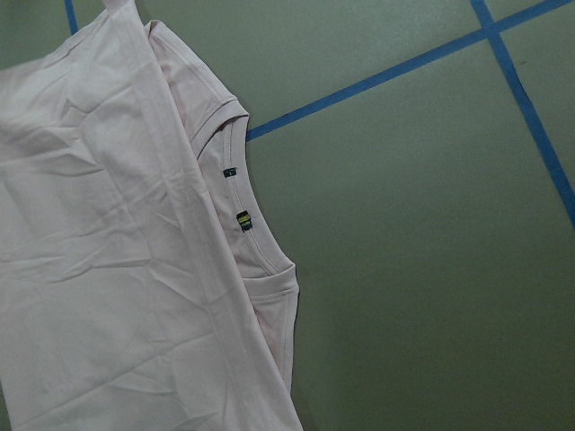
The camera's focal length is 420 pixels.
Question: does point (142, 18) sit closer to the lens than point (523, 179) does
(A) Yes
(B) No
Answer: B

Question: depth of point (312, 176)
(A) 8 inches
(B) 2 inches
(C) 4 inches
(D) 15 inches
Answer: D

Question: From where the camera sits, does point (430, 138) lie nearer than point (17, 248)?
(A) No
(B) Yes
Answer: B

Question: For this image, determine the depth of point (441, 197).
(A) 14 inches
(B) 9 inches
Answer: A

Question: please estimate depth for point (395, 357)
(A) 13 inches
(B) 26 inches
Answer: A

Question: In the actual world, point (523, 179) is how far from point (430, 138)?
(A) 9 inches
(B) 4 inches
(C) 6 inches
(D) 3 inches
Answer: D

